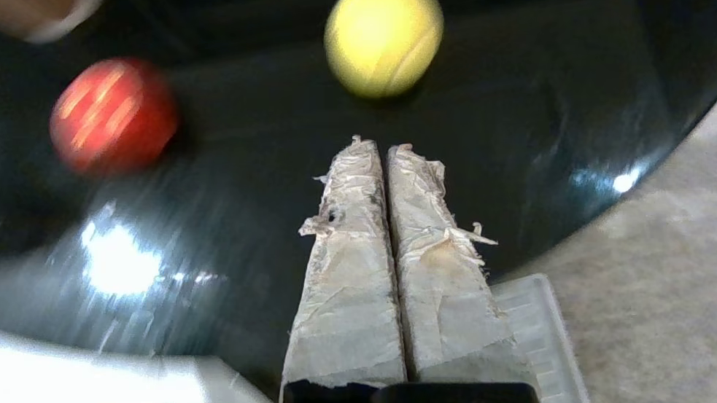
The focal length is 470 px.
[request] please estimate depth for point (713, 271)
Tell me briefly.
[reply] The depth is 72.4 cm.
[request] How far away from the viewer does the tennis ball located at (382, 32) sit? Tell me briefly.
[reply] Somewhere near 27.0 cm.
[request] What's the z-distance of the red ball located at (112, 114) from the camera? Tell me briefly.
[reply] Estimated at 27.6 cm.
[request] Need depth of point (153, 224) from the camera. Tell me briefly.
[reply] About 31.5 cm from the camera.
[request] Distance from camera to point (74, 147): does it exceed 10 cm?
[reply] Yep.
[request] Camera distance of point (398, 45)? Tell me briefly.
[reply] About 27.4 cm.
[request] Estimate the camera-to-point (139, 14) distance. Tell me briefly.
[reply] 34.1 cm, roughly.
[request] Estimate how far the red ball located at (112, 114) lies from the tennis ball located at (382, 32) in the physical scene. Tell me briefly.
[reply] Roughly 16.9 cm.
